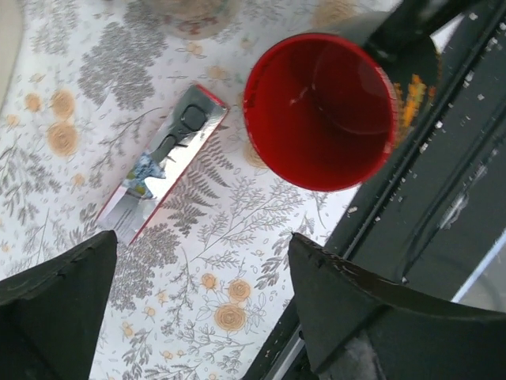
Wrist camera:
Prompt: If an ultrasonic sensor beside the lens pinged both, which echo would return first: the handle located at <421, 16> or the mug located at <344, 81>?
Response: the handle

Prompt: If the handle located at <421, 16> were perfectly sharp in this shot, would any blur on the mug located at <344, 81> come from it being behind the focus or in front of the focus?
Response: behind the focus

